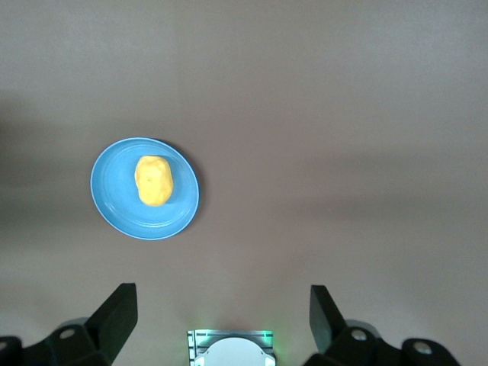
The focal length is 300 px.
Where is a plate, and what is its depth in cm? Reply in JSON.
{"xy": [142, 221], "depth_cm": 57.4}
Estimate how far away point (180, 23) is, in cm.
47.0
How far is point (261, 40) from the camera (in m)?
0.476
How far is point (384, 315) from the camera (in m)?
0.633
